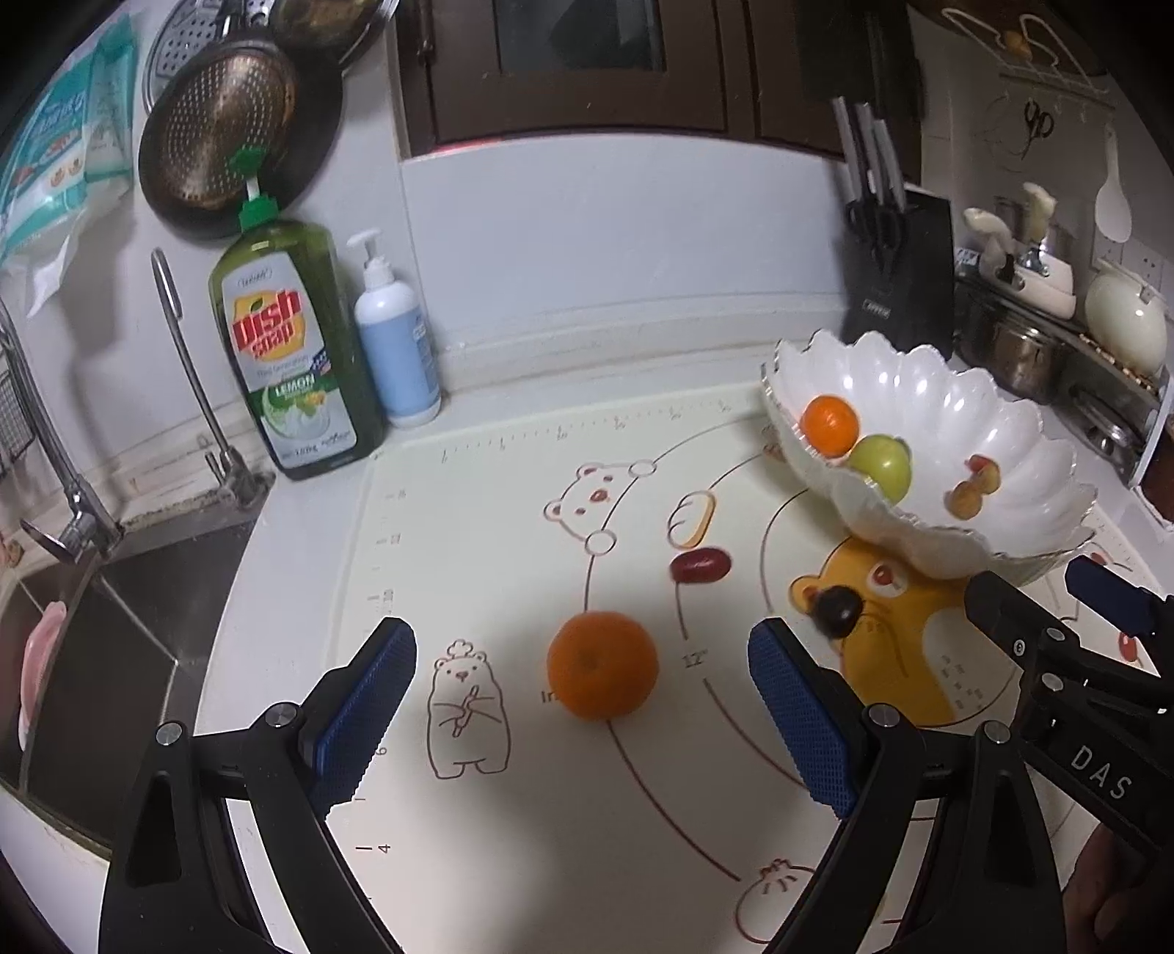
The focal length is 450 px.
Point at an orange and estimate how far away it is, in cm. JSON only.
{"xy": [602, 666], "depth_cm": 17.2}
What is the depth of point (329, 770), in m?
0.06
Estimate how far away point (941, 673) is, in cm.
17.3
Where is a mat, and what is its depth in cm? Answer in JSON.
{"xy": [514, 845], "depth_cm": 14.4}
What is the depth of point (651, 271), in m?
0.44
